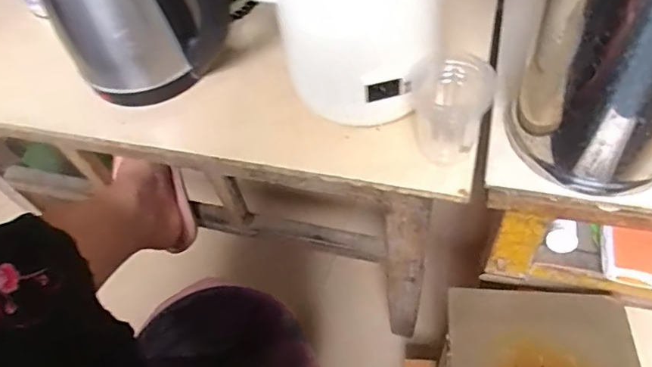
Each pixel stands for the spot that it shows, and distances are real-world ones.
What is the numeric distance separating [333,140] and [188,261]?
0.429 meters

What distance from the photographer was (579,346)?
0.575 meters

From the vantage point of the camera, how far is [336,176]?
19.04 inches

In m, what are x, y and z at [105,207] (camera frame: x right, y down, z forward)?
(-0.256, 0.028, 0.589)

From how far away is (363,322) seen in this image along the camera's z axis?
0.926 metres

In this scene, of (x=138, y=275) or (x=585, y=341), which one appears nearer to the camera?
(x=585, y=341)

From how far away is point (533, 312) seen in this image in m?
0.600

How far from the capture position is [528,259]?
23.96 inches

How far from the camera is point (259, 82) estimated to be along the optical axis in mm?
559

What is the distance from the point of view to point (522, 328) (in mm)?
591

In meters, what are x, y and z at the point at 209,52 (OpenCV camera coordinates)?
(-0.125, -0.141, 0.545)

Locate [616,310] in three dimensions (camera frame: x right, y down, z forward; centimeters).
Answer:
(34.9, 15.2, 60.1)

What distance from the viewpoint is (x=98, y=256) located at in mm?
590

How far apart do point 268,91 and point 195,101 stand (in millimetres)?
88

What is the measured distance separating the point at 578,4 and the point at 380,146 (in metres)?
0.206

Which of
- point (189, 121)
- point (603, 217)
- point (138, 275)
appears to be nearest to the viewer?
point (603, 217)

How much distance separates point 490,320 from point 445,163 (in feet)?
0.767

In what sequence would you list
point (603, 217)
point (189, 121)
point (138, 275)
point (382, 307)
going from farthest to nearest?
point (382, 307) > point (138, 275) > point (189, 121) > point (603, 217)

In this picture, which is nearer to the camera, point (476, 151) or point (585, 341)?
point (476, 151)

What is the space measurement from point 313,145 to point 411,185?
4.16 inches

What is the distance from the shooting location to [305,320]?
0.940m

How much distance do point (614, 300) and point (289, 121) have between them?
0.448 m

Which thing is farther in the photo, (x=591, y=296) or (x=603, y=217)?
(x=591, y=296)
